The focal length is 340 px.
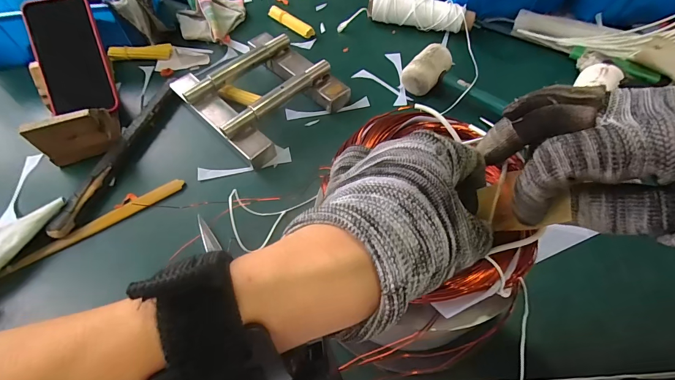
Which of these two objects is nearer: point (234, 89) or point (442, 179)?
point (442, 179)

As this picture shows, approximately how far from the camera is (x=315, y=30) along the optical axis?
1.948ft

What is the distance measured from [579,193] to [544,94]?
0.165 feet

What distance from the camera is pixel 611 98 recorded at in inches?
6.18

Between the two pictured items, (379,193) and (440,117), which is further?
(440,117)

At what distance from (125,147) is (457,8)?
1.735 ft

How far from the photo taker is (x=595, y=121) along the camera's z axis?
0.157 metres

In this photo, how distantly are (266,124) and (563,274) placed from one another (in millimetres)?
399

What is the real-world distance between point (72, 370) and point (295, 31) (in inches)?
23.07

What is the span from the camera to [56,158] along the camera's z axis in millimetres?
445

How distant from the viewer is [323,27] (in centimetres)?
59.6

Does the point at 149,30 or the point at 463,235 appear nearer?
the point at 463,235

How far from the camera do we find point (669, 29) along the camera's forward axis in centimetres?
49.6

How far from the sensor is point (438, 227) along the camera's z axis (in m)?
0.129

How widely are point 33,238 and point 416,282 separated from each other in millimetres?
445

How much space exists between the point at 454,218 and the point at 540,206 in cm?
4.9

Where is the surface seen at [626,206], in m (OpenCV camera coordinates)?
(0.128, 0.007, 0.152)

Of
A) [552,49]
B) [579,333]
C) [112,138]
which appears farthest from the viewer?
[552,49]

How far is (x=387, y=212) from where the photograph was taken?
12.4 cm

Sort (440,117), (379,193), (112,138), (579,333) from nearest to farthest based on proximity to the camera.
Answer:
1. (379,193)
2. (440,117)
3. (579,333)
4. (112,138)

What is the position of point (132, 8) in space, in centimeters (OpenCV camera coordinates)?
(-31.2, -27.7, 52.3)

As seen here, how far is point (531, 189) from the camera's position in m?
0.160

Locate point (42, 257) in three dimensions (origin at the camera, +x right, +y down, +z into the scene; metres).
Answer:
(-0.329, 0.076, 0.383)
